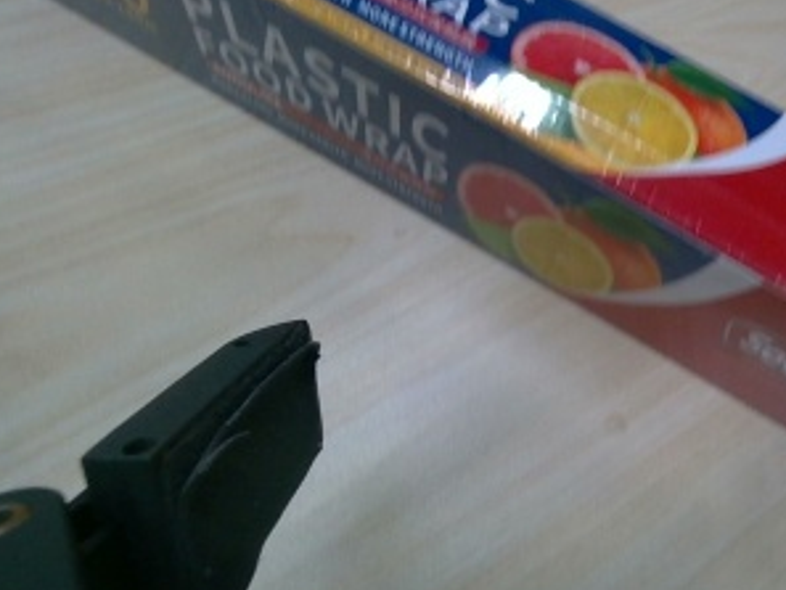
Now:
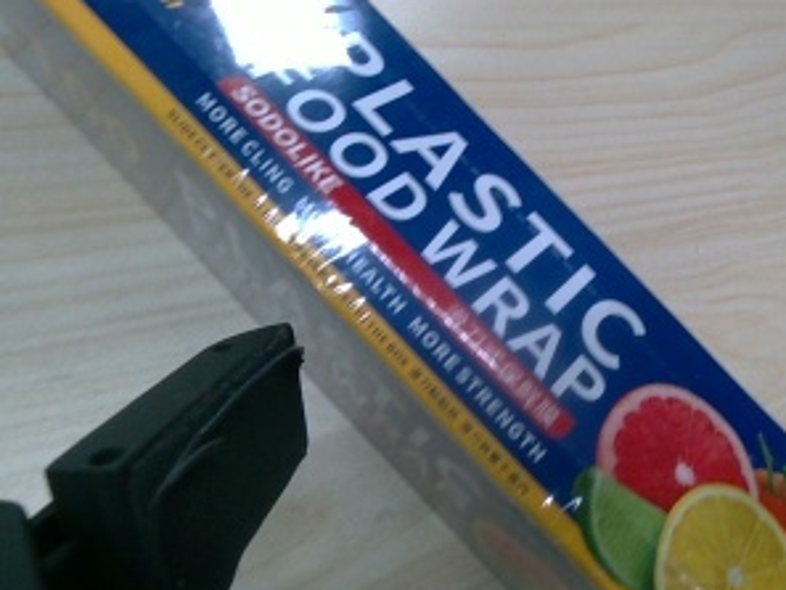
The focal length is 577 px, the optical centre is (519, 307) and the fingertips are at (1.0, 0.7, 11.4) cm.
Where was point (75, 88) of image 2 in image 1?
out of view
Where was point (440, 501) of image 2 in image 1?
[438, 199]
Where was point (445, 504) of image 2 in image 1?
[441, 198]
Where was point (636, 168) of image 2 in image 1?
out of view
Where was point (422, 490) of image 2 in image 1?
[422, 203]
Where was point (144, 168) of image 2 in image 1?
[148, 12]
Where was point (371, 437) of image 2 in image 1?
[363, 172]
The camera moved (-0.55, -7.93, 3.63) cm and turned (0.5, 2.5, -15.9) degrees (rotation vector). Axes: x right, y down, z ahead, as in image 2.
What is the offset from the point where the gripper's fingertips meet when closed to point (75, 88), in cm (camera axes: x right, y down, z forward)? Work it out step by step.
Same point in image 1: out of view, so can't triangulate
Depth by eye ≈ 11.9 cm
Right of the camera ≈ -9.3 cm
Down from the camera ≈ -4.6 cm
From the fingertips = (right, down, depth) - fingertips = (-9.3, -4.6, 11.9) - (1.0, 0.7, 11.4) = (-10.3, -5.3, 0.5) cm
If I closed now, would that point be between the fingertips? no
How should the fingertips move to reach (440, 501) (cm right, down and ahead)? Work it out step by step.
Same point in image 1: (438, 199)
Lens distortion: small
Corrected for the turn = (438, 199) rotated by (-0.5, -2.5, 15.9) degrees = (445, 182)
Parallax in y = 182 - 501 = -319 px
Pixels from centre = 182 - 307 = -125 px
Depth = (focal length * move down - pixels from centre * move ahead) / parallax = (577 * (-7.93) - (-125) * 3.63) / (-319) = (-4575.61 - (-453.75)) / (-319) = -4121.86 / (-319) = 12.9 cm
Right of the camera = (x - centre x) * depth / focal length = (440 - 519) * 12.9 / 577 = -1.8 cm
Down from the camera = (y - centre y) * depth / focal length = (501 - 307) * 12.9 / 577 = 4.3 cm
From the fingertips = (right, down, depth) - fingertips = (-1.8, 4.3, 12.9) - (1.0, 0.7, 11.4) = (-2.8, 3.6, 1.5) cm
If I closed now, would that point be between the fingertips? no
